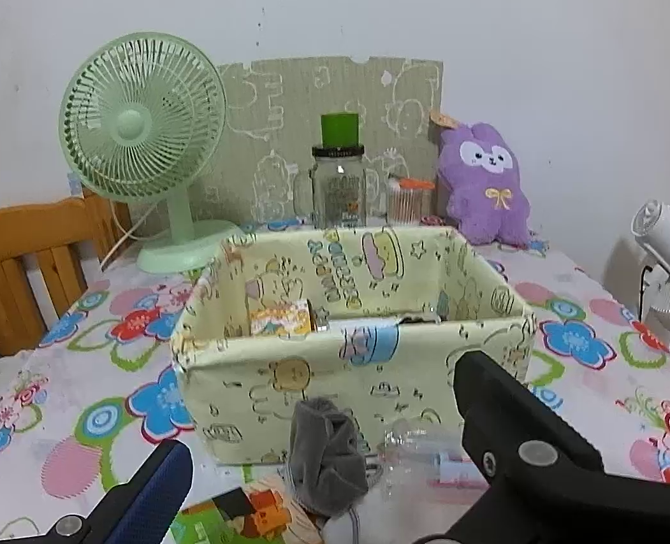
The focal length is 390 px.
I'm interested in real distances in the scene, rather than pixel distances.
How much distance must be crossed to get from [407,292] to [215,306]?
16.6cm

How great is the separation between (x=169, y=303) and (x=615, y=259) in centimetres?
90.7

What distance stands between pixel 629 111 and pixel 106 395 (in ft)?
3.235

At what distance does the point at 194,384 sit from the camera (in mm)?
182

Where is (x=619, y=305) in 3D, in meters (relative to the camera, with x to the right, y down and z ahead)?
(0.350, 0.028, 0.391)

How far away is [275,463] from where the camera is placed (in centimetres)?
22.4

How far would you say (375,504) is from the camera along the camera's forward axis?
168 millimetres

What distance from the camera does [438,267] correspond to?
331mm

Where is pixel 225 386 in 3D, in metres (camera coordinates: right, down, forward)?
(-0.055, 0.056, 0.185)

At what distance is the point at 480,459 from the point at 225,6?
2.268ft

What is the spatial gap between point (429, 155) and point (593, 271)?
0.477 meters

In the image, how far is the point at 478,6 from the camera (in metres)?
0.535

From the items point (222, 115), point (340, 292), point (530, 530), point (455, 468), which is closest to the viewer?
point (530, 530)

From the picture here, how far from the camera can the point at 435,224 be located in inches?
25.45

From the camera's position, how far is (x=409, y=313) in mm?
345

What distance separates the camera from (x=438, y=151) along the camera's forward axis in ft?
2.130

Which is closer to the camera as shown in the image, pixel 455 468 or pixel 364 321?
pixel 455 468

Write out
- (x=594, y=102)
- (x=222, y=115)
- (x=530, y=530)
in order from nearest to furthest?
(x=530, y=530)
(x=222, y=115)
(x=594, y=102)

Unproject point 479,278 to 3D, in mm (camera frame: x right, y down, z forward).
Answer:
(99, 3, 256)

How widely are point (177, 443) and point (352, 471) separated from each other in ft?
0.295

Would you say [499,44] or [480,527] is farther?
[499,44]

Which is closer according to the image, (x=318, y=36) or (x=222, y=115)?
(x=222, y=115)

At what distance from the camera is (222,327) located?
0.833 feet
